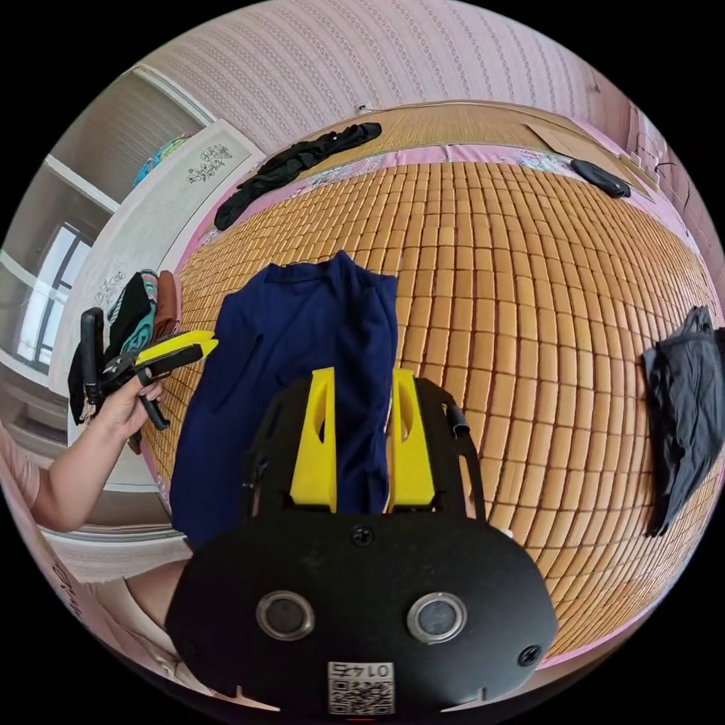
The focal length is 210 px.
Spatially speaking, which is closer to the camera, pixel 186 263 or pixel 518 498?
pixel 518 498

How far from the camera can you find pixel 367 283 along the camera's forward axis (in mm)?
236

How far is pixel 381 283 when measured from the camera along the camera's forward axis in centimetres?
22.6

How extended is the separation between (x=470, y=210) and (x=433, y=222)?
63 mm

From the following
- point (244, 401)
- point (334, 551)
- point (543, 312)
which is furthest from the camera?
point (244, 401)

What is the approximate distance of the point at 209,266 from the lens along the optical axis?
1.745ft

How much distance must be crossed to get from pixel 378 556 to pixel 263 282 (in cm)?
39.2

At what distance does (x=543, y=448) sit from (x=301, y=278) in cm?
36.3

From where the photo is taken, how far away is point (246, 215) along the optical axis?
1.831 ft

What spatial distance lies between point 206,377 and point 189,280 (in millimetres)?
568

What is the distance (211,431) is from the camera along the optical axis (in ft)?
0.96

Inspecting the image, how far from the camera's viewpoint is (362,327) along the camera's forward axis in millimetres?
220

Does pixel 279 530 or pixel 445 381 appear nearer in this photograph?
pixel 279 530

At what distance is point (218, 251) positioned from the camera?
537mm

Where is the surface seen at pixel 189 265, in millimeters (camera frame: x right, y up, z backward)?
(-759, 453, -666)

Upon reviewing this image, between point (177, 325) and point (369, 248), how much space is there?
59.5 centimetres

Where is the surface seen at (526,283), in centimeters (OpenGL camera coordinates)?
(17.8, 9.4, -17.8)

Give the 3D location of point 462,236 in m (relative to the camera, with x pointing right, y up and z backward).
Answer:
(0.127, 0.170, -0.221)

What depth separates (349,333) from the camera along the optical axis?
0.780 ft

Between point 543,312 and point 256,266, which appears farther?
point 256,266

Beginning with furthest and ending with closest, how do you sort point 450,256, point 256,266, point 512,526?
point 256,266
point 450,256
point 512,526

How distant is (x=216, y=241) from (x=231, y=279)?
41.7 cm

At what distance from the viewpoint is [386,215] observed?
0.28 metres
